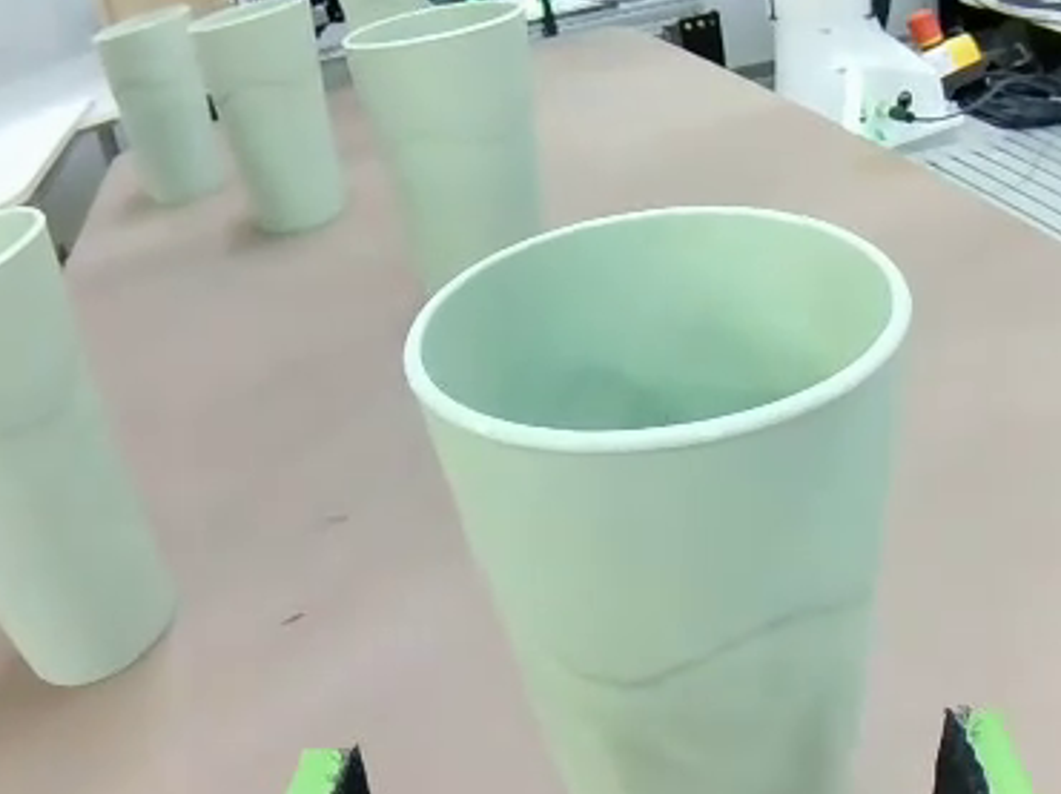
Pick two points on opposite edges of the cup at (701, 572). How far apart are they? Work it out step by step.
Actual size ≈ 7.1 cm
Edges: (473, 547), (874, 592)
Size in the image = √((874 - 473)² + (592 - 547)²) = 404 px
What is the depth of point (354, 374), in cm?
52.1
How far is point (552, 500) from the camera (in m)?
0.150
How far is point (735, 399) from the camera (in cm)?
22.6
